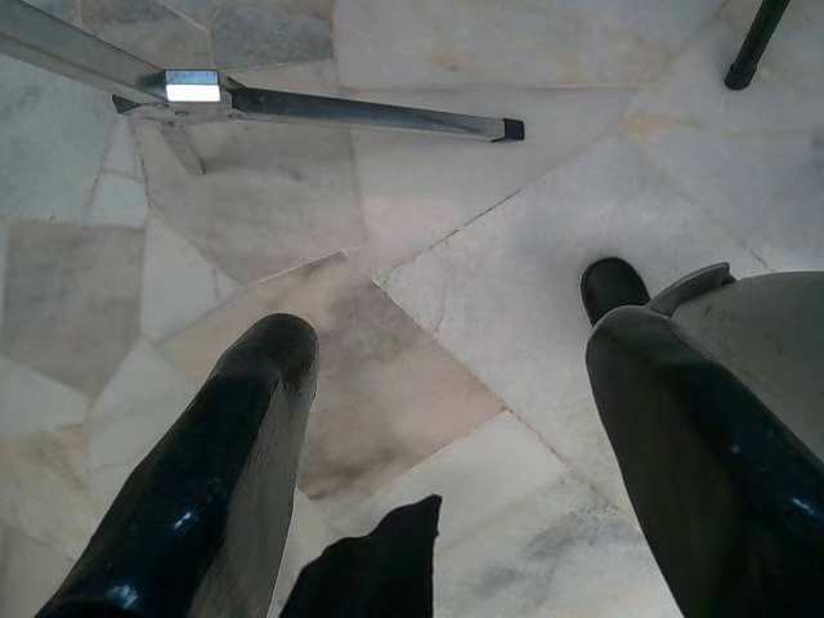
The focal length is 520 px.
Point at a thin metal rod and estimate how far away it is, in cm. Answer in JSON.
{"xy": [35, 37], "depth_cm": 25.5}
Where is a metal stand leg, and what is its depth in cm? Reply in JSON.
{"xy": [742, 71], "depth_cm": 52.5}
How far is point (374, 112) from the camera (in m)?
0.46
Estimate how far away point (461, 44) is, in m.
0.59
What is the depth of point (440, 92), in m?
0.60
